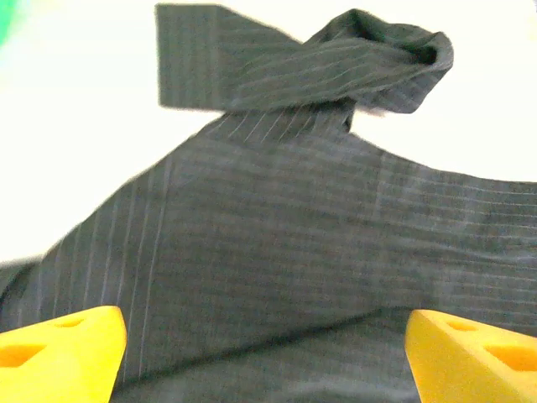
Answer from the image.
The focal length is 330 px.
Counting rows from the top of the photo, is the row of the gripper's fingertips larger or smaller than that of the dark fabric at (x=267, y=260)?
larger

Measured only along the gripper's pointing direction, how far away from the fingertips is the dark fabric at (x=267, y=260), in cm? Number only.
16.8

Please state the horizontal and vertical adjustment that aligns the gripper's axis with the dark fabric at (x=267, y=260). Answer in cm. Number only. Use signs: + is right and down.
0.2, 9.8

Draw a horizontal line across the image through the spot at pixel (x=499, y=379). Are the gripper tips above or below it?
above

